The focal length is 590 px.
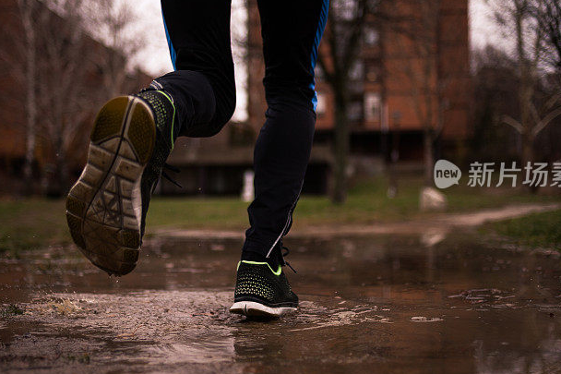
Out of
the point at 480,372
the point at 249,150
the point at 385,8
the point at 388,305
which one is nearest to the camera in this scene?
the point at 480,372

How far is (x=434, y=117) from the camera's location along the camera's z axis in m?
32.7

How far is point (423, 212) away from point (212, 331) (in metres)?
9.51

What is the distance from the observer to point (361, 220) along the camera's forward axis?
27.4 feet

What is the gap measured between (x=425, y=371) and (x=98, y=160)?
856 mm

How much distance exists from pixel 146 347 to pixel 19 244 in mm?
3357

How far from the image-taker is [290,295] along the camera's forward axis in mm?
1771

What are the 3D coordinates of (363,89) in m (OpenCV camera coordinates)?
(5.85, -6.94, 41.54)

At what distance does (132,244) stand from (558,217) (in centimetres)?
494

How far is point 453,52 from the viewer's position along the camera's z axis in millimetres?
25539

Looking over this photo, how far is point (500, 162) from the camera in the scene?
18056 millimetres

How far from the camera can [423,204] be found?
12509 mm

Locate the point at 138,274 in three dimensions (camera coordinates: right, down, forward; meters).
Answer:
(-0.66, 0.41, 2.72)

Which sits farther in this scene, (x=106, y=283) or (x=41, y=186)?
(x=41, y=186)

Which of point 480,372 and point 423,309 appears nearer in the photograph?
point 480,372

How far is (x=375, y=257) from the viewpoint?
133 inches

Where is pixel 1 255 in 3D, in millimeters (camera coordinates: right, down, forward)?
(-1736, 425, 3626)

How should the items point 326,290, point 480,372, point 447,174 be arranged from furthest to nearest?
point 447,174, point 326,290, point 480,372

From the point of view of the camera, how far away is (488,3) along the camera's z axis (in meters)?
13.5

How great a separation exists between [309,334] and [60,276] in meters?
1.59

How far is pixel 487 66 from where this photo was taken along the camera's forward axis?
2083 centimetres

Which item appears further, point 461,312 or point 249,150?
point 249,150

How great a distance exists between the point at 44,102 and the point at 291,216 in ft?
76.3
